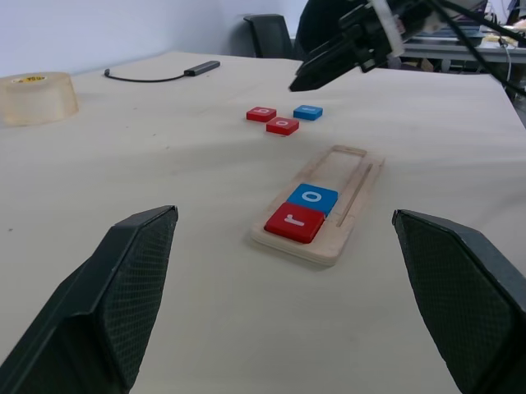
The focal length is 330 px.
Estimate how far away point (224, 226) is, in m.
0.250
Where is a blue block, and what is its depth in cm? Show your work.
Location: (313, 197)
Opposite edges: (295, 190), (333, 205)
Size in the image = sqrt((333 - 295)**2 + (205 - 190)**2) = 41 px
Actual size ~ 3.4 cm
Depth = focal length * actual size / size in the image = 330 * 3.4 / 41 = 27.4 cm
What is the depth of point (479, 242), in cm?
7.1
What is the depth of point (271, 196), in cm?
28.7
